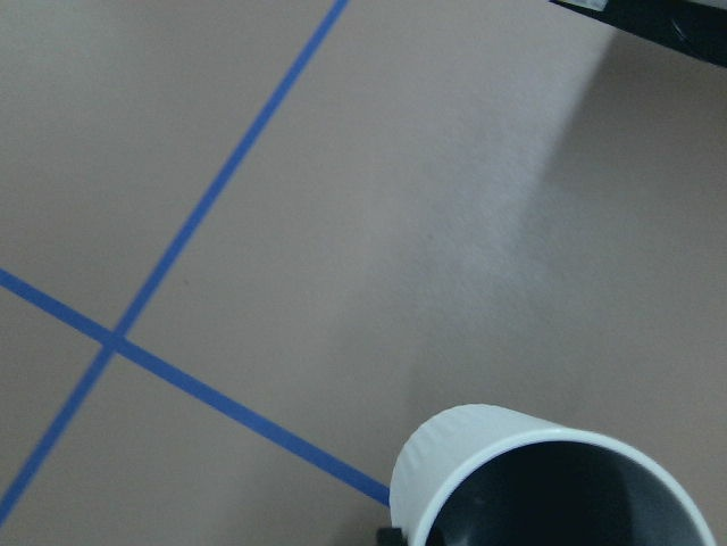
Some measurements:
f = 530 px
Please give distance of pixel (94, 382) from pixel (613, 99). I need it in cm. About 40.6 centimeters.
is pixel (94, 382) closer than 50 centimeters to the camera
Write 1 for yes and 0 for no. 1
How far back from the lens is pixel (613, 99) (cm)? About 38.3 centimeters.
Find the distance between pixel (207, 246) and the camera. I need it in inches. About 14.1 inches.
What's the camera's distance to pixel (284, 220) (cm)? About 36.1 centimeters.
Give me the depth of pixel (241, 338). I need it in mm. About 336 millimeters.
